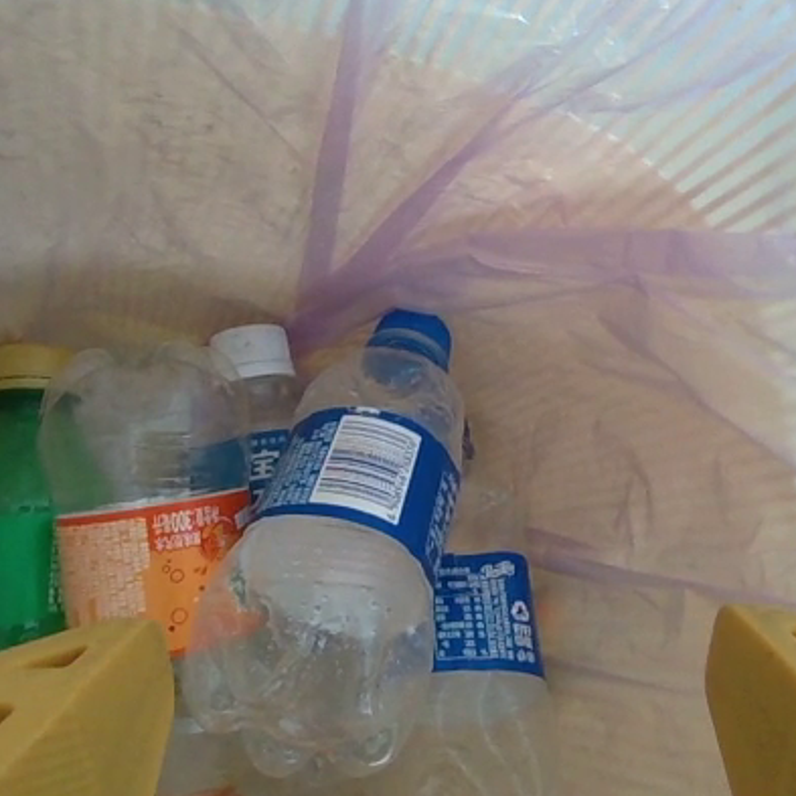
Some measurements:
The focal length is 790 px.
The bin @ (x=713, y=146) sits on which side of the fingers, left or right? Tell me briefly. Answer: Easy: right.
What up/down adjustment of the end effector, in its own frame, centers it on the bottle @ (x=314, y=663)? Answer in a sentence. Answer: Move the gripper 3.1 inches down.
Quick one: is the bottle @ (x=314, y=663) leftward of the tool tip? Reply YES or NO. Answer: YES
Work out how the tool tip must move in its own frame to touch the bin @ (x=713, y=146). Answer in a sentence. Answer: The gripper should go 2.7 inches right, 1.3 inches up and 4.8 inches forward.
